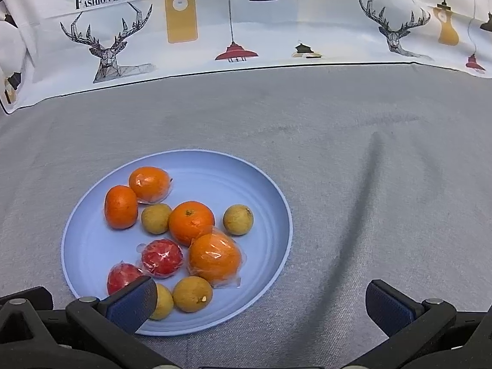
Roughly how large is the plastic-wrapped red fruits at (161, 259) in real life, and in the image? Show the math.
Actual span ≈ 3.0 cm
Edge pixels: (158, 239), (165, 277)
Apparent span = √((165 - 158)² + (277 - 239)²) = 39 px
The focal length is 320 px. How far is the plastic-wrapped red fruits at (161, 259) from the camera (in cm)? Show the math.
Distance = focal length · actual span / apparent span = 320 · 3.0 / 39 = 24.6 cm
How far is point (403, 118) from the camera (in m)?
0.43
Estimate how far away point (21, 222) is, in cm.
28.0
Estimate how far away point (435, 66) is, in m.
0.62
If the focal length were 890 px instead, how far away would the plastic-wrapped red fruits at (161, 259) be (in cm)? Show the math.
Distance = focal length · actual span / apparent span = 890 · 3.0 / 39 = 68.5 cm
